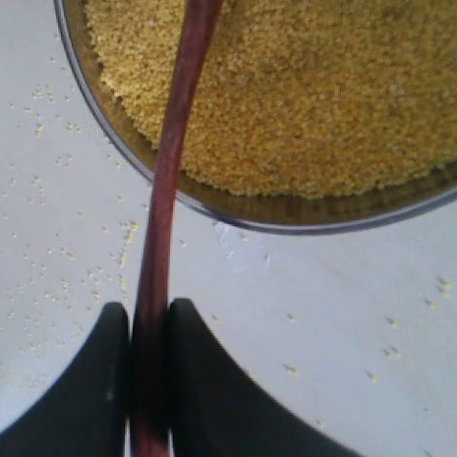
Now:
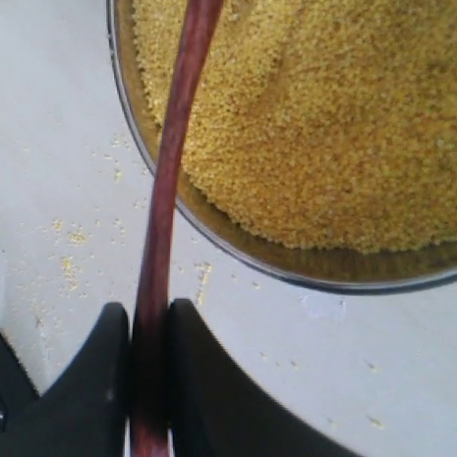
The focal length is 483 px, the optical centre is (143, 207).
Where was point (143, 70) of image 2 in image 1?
[87, 0]
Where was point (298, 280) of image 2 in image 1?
[249, 224]
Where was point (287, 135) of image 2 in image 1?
[238, 80]
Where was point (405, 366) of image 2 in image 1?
[323, 316]
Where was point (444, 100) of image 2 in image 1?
[398, 47]
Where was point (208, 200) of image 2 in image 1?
[153, 147]
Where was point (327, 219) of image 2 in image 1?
[275, 165]
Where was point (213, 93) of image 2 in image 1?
[162, 33]
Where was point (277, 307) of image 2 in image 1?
[203, 264]
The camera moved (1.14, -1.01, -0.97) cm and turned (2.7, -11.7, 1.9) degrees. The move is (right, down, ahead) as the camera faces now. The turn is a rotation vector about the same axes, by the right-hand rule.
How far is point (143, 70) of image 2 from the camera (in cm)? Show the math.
Same point in image 1: (87, 0)
Lens distortion: small
Without the rotation = (87, 0) rotated by (-2.7, 11.7, -1.9) degrees = (180, 28)
Parallax in y = 28 - 70 = -42 px
Pixels from centre = 28 - 207 = -179 px
Depth = (focal length * move down - pixels from centre * move ahead) / parallax = (483 * (-1.01) - (-179) * (-0.97)) / (-42) = (-487.83 - 173.63) / (-42) = -661.46 / (-42) = 15.7 cm
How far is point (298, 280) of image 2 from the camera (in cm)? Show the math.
Same point in image 1: (249, 224)
Lens distortion: small
Without the rotation = (249, 224) rotated by (-2.7, 11.7, -1.9) degrees = (360, 243)
Parallax in x = 360 - 298 = 62 px
Pixels from centre = 360 - 143 = 217 px
Depth = (focal length * move right - pixels from centre * move ahead) / parallax = (483 * 1.14 - 217 * (-0.97)) / 62 = (550.62 - (-210.49)) / 62 = 761.11 / 62 = 12.3 cm
